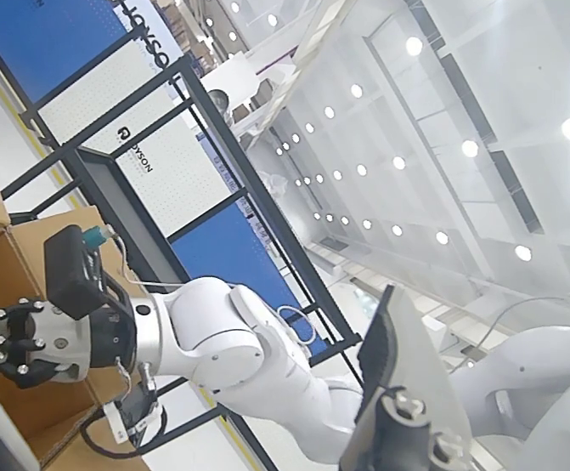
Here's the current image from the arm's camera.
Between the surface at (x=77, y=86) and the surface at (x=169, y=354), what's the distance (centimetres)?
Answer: approximately 309.9 centimetres
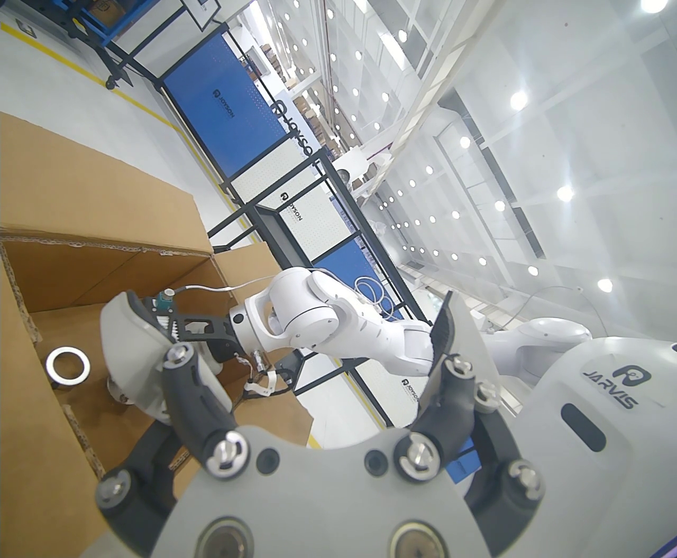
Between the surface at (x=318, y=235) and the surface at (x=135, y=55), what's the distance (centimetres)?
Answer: approximately 255.5 centimetres
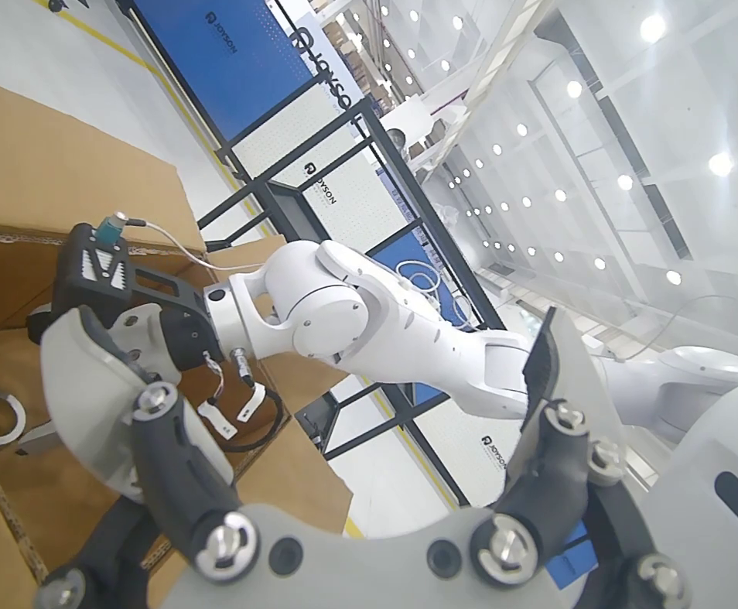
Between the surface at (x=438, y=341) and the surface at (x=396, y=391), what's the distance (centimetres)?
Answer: approximately 65.3 centimetres
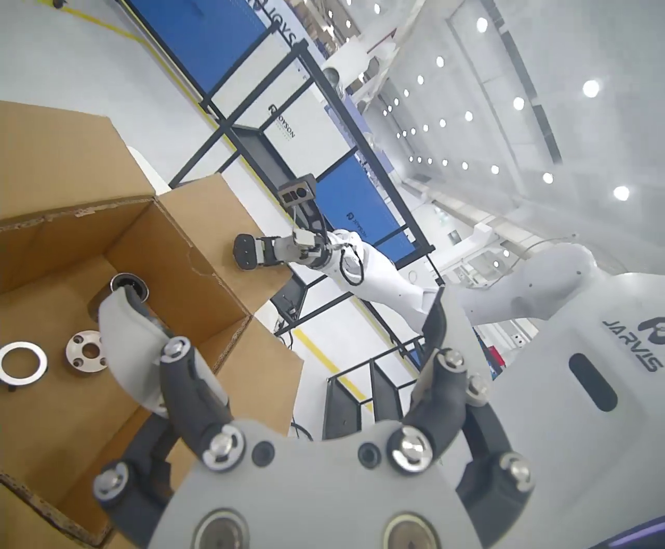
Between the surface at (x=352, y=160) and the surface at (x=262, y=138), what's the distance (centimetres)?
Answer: approximately 184.9 centimetres
